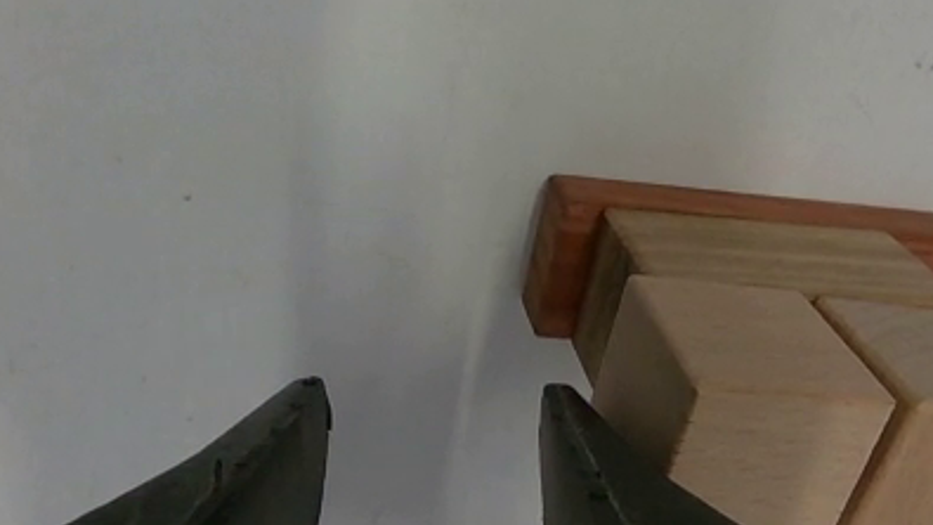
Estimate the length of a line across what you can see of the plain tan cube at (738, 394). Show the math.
Actual span ≈ 4.1 cm
Edges: (613, 332), (867, 459)
Span in pixels = sqrt((867 - 613)^2 + (459 - 332)^2) = 284 px
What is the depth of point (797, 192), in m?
0.192
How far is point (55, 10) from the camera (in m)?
0.154
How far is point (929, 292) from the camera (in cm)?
15.9
